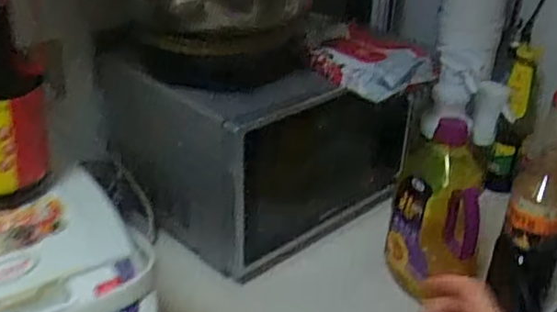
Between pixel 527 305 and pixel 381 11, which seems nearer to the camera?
pixel 527 305

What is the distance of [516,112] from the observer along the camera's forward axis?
110.4cm

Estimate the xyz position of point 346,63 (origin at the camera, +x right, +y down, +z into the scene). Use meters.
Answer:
(0.101, -0.137, 0.943)

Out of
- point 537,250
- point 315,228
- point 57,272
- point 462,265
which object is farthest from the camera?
point 315,228

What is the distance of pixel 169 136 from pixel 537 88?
26.50 inches

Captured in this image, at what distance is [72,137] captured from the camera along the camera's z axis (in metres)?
1.021

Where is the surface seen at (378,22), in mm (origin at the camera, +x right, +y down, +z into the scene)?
(167, -225, 1061)

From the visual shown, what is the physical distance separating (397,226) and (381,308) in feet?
0.756

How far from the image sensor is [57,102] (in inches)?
37.72

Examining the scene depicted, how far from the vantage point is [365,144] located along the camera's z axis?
103.5cm

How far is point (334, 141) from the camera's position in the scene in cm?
99.6

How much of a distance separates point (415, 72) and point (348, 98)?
12.1 cm

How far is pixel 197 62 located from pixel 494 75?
1.734 feet

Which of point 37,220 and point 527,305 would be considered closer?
point 37,220

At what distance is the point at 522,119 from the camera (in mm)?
1121

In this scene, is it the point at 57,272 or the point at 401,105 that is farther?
the point at 401,105

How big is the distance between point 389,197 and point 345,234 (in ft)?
0.398

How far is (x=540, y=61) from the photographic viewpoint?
1.137 metres

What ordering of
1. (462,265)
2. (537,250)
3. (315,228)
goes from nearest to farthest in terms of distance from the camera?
1. (537,250)
2. (462,265)
3. (315,228)

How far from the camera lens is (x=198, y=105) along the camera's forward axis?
896 millimetres

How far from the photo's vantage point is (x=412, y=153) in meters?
1.083

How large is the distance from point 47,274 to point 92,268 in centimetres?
4.1

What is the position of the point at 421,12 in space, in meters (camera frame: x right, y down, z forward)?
(0.254, -0.256, 1.119)
